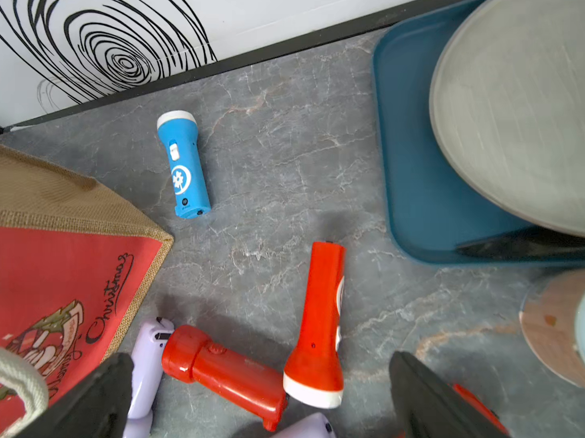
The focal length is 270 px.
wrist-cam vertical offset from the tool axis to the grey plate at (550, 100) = 6.9 centimeters up.
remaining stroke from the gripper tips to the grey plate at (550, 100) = 15.8 centimeters.
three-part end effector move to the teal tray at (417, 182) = 13.5 centimeters right, 0.6 centimeters up, 16.1 centimeters forward.
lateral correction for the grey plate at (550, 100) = Right.
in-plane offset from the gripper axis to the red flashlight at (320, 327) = 4.5 centimeters right, 8.4 centimeters down.
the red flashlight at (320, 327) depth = 21.4 centimeters.
